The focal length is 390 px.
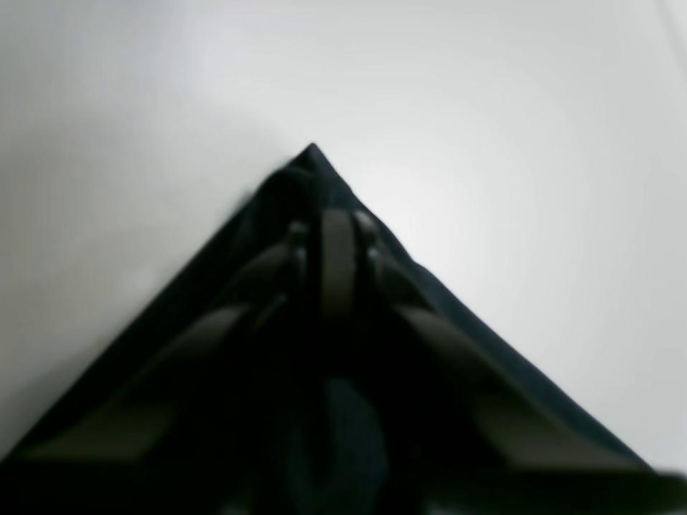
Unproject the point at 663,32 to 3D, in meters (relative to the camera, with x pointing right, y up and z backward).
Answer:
(0.183, 0.129, -0.230)

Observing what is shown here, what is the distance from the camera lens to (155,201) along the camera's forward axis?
0.397ft

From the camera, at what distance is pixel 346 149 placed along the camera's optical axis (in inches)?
5.80

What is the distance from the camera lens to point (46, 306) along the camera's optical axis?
106 mm

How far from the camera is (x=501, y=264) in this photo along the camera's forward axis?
6.19 inches

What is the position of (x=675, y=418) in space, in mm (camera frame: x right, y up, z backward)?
(140, -68, -169)

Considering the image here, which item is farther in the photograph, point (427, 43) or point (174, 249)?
point (427, 43)

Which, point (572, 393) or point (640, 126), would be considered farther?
point (640, 126)

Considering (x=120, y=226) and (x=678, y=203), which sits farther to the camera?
(x=678, y=203)

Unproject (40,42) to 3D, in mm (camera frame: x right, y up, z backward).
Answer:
(-98, 70, -120)

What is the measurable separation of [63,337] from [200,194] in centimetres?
5.8

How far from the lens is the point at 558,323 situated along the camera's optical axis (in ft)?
0.524

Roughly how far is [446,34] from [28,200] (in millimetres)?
174

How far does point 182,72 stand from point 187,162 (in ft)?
0.110

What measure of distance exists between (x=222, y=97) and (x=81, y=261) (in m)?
0.072

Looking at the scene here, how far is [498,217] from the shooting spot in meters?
0.162

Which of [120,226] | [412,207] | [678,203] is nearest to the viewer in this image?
[120,226]

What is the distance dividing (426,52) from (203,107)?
0.323 feet

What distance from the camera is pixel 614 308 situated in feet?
0.562

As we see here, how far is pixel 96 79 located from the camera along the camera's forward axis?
0.123 m

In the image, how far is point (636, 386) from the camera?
16.6 centimetres

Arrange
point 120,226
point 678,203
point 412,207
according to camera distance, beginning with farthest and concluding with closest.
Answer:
1. point 678,203
2. point 412,207
3. point 120,226

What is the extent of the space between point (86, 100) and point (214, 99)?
0.131 ft
